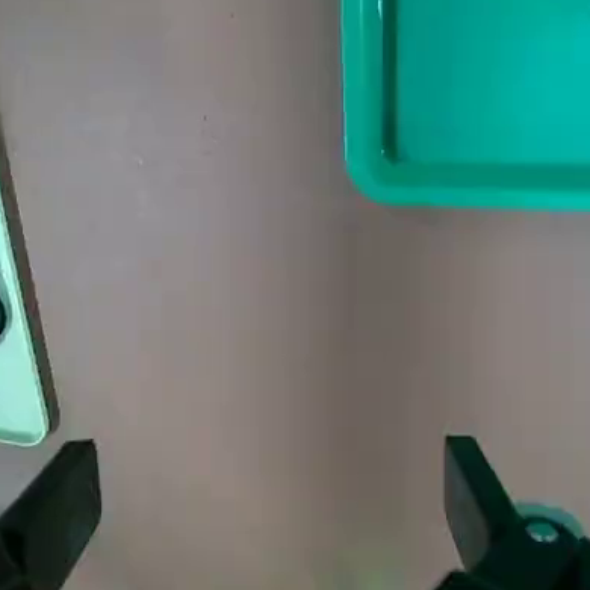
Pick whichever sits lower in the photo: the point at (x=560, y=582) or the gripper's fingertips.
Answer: the point at (x=560, y=582)
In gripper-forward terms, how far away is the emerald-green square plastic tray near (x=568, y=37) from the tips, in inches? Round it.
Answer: 10 inches
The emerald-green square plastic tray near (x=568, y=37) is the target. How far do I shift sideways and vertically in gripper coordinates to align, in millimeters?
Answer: 181 millimeters to the right / 159 millimeters up
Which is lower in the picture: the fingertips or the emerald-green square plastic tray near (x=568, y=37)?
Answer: the fingertips
